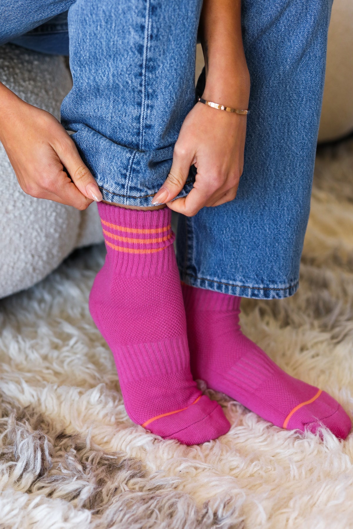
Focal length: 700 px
Q: Please work out how wide the pink sock located at (151,328) is.
A: about 9.7 cm
Q: Quick question, how long is the gold bracelet?
A: about 5.6 cm
Q: What's the end-to-end length of the pink sock located at (151,328)?
A: about 29.1 cm
Q: Please tell me the depth of the gold bracelet as seen from the camera.
A: about 72.7 cm
